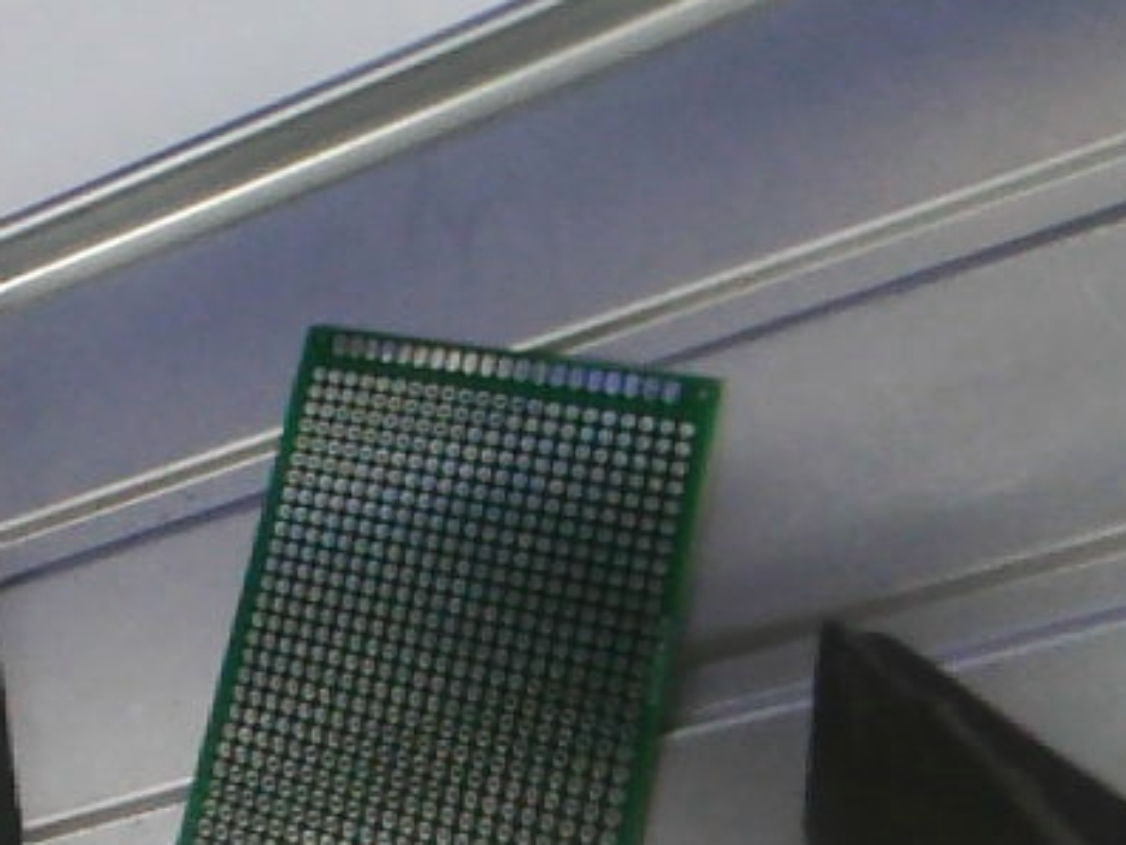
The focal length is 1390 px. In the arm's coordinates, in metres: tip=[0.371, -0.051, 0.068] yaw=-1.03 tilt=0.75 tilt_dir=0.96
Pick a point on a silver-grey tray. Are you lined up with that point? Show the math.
Silver-grey tray: at (911, 148)
Where the gripper would land, going straight down: (604, 777)
Offset right in the image ≈ 0.045 m
Offset up in the image ≈ 0.078 m
Image right, in the arm's axes = (cos(yaw), sin(yaw)) = (cos(-1.03), sin(-1.03)) = (0.515, -0.857)
Image up, in the arm's axes = (-sin(yaw), cos(yaw)) = (0.857, 0.515)
Move = offset right * image right + offset up * image up = 0.045 * (0.515, -0.857) + 0.078 * (0.857, 0.515) = (0.090, 0.002) m
Target = tip + move = (0.371, -0.051) + (0.090, 0.002) = (0.461, -0.049) m
Distance to move = sqrt(0.090^2 + 0.002^2) = 0.090 m
Lined up (within 0.02 m)? 0.090 >= 0.02, so no
